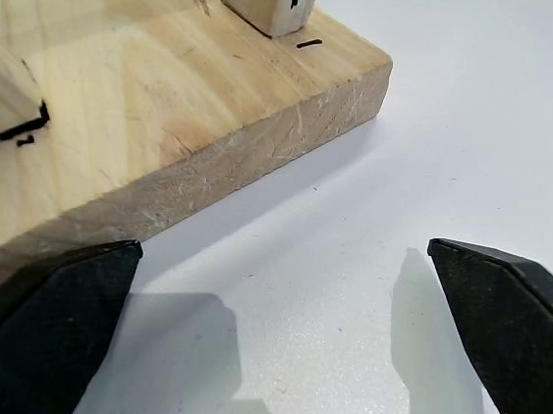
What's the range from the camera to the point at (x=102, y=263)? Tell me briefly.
From the lens, the point at (x=102, y=263) is about 2.9 inches away.
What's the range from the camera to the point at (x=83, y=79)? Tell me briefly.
From the lens, the point at (x=83, y=79) is about 4.1 inches away.
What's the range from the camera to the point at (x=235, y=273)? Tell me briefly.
From the lens, the point at (x=235, y=273) is about 3.9 inches away.
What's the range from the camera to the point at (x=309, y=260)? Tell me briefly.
From the lens, the point at (x=309, y=260) is about 4.1 inches away.
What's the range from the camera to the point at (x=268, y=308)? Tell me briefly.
From the lens, the point at (x=268, y=308) is about 3.7 inches away.
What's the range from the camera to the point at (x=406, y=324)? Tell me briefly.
From the lens, the point at (x=406, y=324) is about 3.7 inches away.
